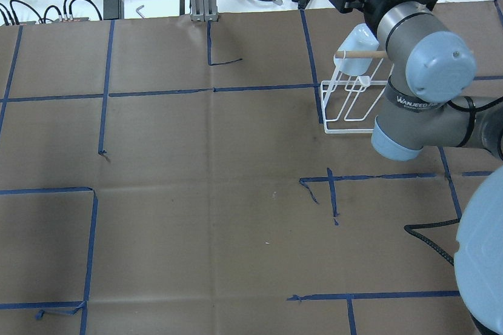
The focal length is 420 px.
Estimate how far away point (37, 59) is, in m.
1.050
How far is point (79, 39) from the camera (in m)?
1.074
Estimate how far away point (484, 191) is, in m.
0.294
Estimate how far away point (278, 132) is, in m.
0.931
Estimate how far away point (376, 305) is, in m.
0.767
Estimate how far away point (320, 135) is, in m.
0.914
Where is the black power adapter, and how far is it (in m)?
(113, 6), 1.202 m
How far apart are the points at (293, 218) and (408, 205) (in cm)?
22.8
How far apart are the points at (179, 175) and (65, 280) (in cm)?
30.9
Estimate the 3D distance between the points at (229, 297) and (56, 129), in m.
0.540
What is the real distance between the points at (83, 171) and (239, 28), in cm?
52.3
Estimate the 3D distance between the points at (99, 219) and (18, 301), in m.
0.215
